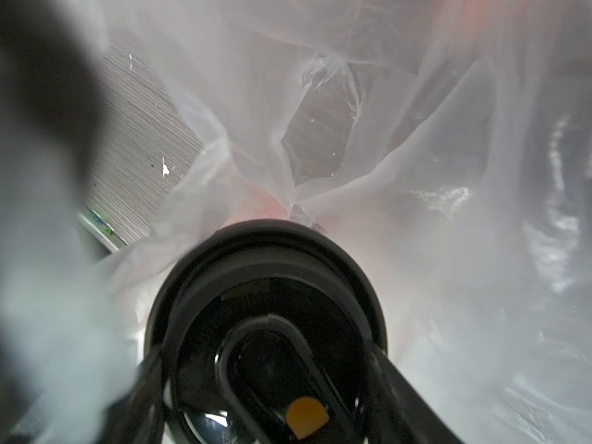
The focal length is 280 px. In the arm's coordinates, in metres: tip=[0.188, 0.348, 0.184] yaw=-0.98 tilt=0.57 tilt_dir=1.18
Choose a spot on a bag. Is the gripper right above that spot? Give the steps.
Bag: at (366, 65)
Spot straight below the gripper: (332, 258)
Gap right in the picture ≈ 0.030 m
Gap up in the picture ≈ 0.159 m
Picture right, in the arm's axes = (cos(yaw), sin(yaw)) = (cos(-0.98), sin(-0.98)) = (0.557, -0.830)
Picture up, in the arm's axes = (-sin(yaw), cos(yaw)) = (0.830, 0.557)
Move = gap right × picture right + gap up × picture up = 0.030 × (0.557, -0.830) + 0.159 × (0.830, 0.557) = (0.149, 0.064) m
New position = tip + move = (0.188, 0.348) + (0.149, 0.064) = (0.337, 0.412) m
Distance to move = √(0.149² + 0.064²) = 0.162 m
Lined up (within 0.02 m)? 0.162 ≥ 0.02, so no
